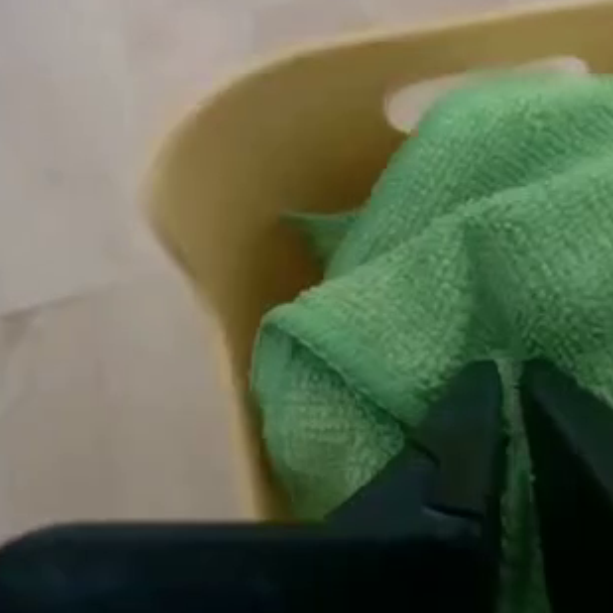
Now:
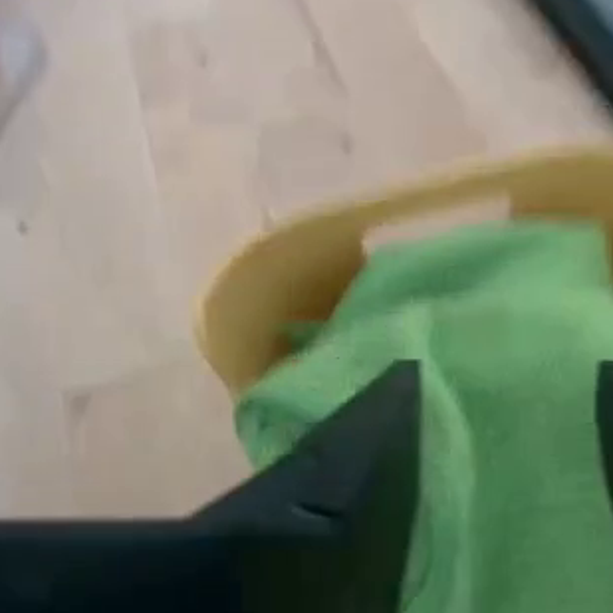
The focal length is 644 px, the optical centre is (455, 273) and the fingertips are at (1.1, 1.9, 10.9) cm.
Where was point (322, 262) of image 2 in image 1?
[336, 131]
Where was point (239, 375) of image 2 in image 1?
[214, 270]
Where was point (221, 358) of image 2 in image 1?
[182, 240]
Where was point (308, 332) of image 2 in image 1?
[332, 224]
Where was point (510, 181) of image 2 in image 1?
[598, 30]
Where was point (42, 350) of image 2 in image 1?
out of view
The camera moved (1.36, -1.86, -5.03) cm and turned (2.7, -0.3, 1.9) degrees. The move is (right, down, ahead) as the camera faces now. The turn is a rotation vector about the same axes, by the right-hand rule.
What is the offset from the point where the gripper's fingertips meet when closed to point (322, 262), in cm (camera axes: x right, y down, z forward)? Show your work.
Match in image 1: (336, 131)
Lens distortion: small
Corrected for the turn = (336, 131) rotated by (-2.7, 0.3, -1.9) degrees = (336, 167)
Parallax in y = 167 - 262 = -95 px
Pixels from centre = 167 - 273 = -106 px
Depth = (focal length · move down - pixels from centre · move ahead) / parallax = (644 · (-1.86) - (-106) · (-5.03)) / (-95) = (-1197.84 - 533.18) / (-95) = -1731.02 / (-95) = 18.2 cm
Right of the camera = (x - centre x) · depth / focal length = (322 - 455) · 18.2 / 644 = -3.8 cm
Down from the camera = (y - centre y) · depth / focal length = (262 - 273) · 18.2 / 644 = -0.3 cm
From the fingertips = (right, down, depth) - fingertips = (-3.8, -0.3, 18.2) - (1.1, 1.9, 10.9) = (-4.9, -2.2, 7.3) cm
Between the fingers? no
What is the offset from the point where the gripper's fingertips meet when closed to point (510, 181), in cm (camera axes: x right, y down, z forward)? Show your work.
Match in image 1: (598, 30)
Lens distortion: small
Corrected for the turn = (598, 30) rotated by (-2.7, 0.3, -1.9) degrees = (592, 59)
Parallax in y = 59 - 181 = -122 px
Pixels from centre = 59 - 273 = -214 px
Depth = (focal length · move down - pixels from centre · move ahead) / parallax = (644 · (-1.86) - (-214) · (-5.03)) / (-122) = (-1197.84 - 1076.42) / (-122) = -2274.26 / (-122) = 18.6 cm
Right of the camera = (x - centre x) · depth / focal length = (510 - 455) · 18.6 / 644 = 1.6 cm
Down from the camera = (y - centre y) · depth / focal length = (181 - 273) · 18.6 / 644 = -2.7 cm
From the fingertips = (right, down, depth) - fingertips = (1.6, -2.7, 18.6) - (1.1, 1.9, 10.9) = (0.5, -4.6, 7.7) cm
Between the fingers? no
